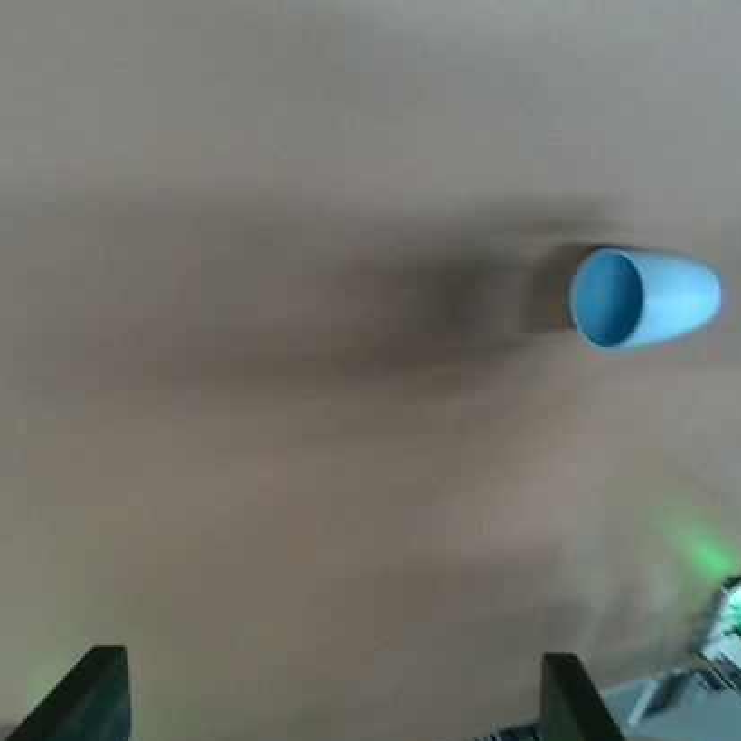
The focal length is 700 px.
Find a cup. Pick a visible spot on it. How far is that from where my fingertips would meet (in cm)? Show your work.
Where the fingertips would meet: at (335, 691), depth ≈ 16.4 cm
Cup: at (633, 297), depth ≈ 55.4 cm
Ahead = object depth − fingertip depth = 55.4 − 16.4 = 39.0 cm
Right of the fingertips ≈ 21.1 cm
Down from the fingertips ≈ -16.5 cm
Total distance = √(ahead² + right² + down²) = √(39.0² + 21.1² + (-16.5)²) = 47.3 cm
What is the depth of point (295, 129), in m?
0.419
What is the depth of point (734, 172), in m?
0.580
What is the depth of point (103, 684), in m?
0.137
